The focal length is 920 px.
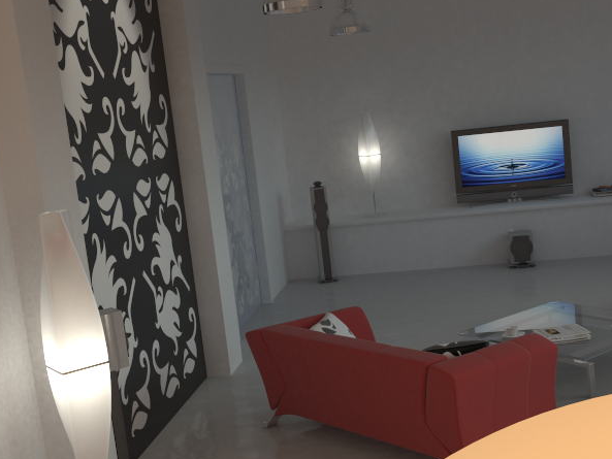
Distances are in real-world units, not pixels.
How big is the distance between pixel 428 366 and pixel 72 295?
1852 mm

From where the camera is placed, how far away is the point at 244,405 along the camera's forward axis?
6674 mm

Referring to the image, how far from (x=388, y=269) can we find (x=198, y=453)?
17.6 feet

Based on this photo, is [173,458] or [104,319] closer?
[104,319]

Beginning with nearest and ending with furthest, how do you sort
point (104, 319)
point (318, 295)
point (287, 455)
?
point (104, 319) < point (287, 455) < point (318, 295)

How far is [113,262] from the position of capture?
5761mm

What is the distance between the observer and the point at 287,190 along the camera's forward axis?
449 inches

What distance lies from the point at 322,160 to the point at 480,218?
2114 mm

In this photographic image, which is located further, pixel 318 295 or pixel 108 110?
pixel 318 295

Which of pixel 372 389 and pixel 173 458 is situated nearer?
pixel 372 389

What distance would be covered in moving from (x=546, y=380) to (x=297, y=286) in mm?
5657

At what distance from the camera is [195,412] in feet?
21.9

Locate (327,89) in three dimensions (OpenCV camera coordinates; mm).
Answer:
(267, -1723, 11241)

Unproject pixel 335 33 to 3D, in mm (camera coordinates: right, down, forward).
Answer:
(278, -1819, 8498)

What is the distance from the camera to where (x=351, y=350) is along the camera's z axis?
519cm

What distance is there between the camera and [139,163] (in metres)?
6.38

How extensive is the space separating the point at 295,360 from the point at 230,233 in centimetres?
344

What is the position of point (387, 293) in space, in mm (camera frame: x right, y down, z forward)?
(871, 683, 9757)

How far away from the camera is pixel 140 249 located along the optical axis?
6.26 meters

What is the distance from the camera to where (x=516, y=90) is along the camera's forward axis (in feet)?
35.6

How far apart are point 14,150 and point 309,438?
267cm

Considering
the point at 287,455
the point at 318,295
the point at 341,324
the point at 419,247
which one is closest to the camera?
the point at 287,455

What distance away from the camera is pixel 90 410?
14.0 ft
